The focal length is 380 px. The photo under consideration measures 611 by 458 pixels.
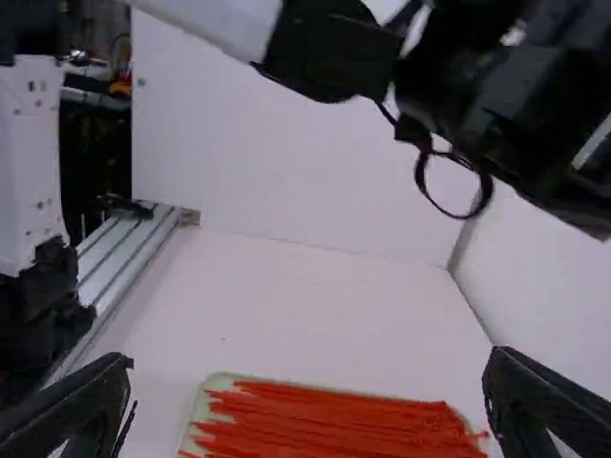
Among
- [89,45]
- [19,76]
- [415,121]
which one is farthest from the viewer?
[89,45]

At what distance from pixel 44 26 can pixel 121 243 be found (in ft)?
1.52

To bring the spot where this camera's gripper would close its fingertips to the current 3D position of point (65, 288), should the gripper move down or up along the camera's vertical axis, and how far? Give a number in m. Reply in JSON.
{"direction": "down", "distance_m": 0.024}

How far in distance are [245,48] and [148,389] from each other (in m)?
0.43

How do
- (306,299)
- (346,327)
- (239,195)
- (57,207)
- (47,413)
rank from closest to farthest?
(47,413), (57,207), (346,327), (306,299), (239,195)

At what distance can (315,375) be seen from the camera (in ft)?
1.79

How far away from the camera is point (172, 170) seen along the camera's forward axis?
816mm

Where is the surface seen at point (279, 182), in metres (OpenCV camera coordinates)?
(-0.060, -0.112, 0.826)

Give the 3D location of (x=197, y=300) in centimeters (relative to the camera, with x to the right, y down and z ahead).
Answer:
(-18.7, 11.4, 64.0)

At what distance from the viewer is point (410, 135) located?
0.24m

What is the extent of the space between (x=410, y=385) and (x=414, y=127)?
0.46 meters

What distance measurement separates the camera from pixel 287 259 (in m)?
0.82

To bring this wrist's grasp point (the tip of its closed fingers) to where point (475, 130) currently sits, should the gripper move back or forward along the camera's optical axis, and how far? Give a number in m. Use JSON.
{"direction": "forward", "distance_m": 0.052}

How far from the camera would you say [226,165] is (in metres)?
0.81

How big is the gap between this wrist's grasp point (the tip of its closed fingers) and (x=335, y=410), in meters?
0.45

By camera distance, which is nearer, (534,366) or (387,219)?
(534,366)

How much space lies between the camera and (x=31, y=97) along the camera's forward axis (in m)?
0.28

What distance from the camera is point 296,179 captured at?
2.699 ft

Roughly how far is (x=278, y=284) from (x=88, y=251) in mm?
340

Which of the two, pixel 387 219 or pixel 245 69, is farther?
pixel 387 219

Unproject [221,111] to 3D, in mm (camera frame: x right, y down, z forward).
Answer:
(-175, -249, 761)

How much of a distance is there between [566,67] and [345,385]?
499 millimetres

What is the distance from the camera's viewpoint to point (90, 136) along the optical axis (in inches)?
64.92

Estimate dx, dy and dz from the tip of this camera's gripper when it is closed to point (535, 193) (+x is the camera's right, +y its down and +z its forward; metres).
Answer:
(0.090, -0.051, 0.053)

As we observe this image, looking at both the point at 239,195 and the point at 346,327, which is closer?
the point at 346,327

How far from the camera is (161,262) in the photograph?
2.341ft

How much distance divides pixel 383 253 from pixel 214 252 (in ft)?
1.30
